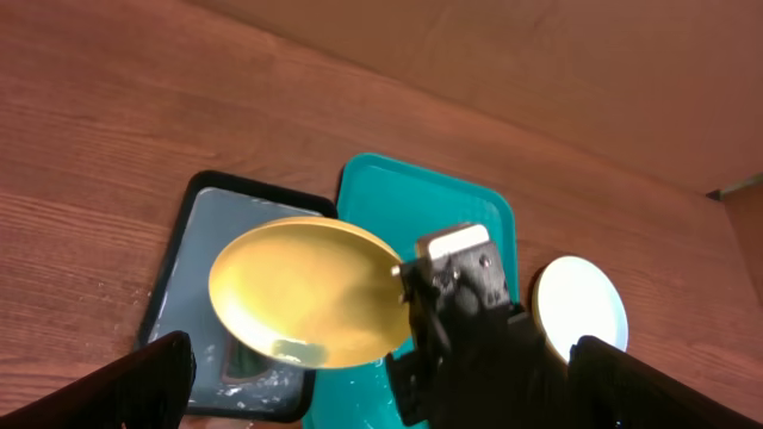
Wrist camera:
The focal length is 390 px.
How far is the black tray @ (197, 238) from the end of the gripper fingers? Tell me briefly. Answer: My estimate: 44.2cm.
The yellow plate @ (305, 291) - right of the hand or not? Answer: no
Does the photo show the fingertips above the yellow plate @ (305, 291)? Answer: No.
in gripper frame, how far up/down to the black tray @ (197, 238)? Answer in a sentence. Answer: The TCP, moving up or down in the gripper's frame to center on the black tray @ (197, 238), needs to go 16.2cm down.
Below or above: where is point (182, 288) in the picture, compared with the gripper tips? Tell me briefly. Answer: Point (182, 288) appears above the gripper tips in the picture.
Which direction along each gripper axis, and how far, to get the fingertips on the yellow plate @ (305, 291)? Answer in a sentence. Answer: It's 7.0cm to the left, 14.4cm down and 21.4cm forward.
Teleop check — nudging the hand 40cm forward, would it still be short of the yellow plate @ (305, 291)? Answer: no
